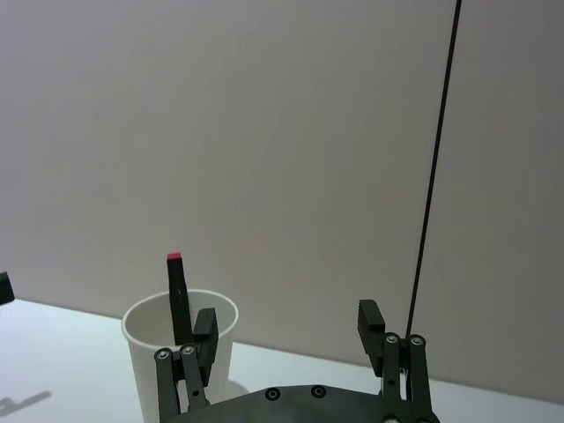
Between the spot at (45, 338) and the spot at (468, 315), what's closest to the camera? The spot at (468, 315).
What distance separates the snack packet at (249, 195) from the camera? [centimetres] Can't see any snack packet.
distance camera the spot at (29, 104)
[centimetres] ~41.8 centimeters.
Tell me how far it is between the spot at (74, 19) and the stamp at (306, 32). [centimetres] Not found.
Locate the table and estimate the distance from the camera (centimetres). (53, 357), 39.5 centimeters
